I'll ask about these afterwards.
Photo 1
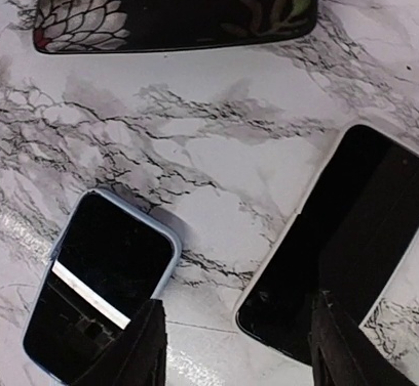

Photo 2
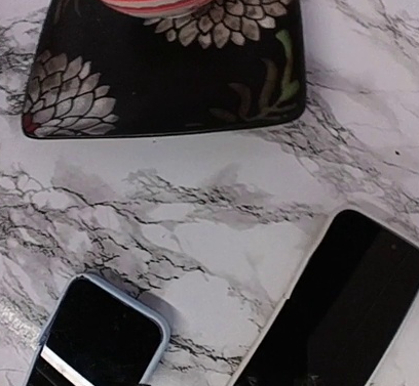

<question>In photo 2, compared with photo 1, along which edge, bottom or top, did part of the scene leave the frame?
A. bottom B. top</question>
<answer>A.</answer>
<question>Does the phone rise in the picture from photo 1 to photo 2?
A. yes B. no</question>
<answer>B.</answer>
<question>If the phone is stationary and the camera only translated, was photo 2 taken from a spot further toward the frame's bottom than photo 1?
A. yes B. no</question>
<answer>B.</answer>
